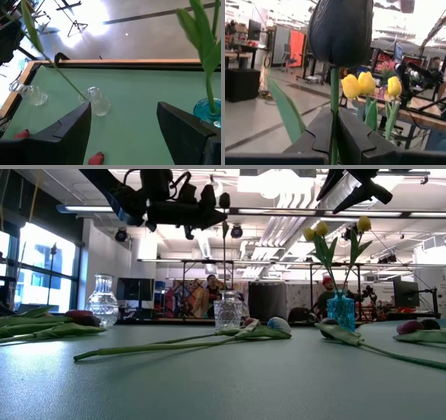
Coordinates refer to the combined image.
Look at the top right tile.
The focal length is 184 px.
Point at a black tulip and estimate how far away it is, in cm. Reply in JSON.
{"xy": [341, 21], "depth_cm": 8.8}
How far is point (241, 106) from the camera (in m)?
3.314
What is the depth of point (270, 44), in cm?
511.8
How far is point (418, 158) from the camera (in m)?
0.036
